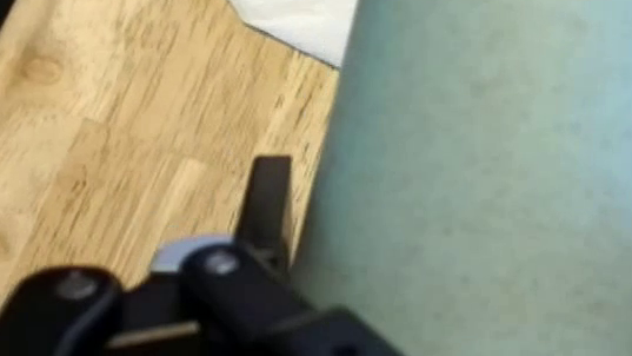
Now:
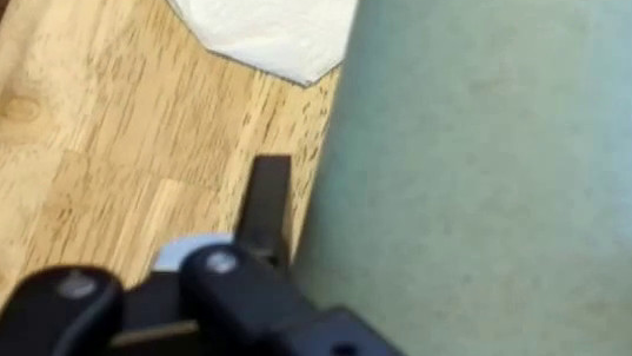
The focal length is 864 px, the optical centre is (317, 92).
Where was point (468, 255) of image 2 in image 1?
moved
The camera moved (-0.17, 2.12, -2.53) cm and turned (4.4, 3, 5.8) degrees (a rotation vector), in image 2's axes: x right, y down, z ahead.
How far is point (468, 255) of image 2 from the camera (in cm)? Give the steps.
In image 1: it moved, so can't triangulate
Depth by eye ≈ 12.0 cm
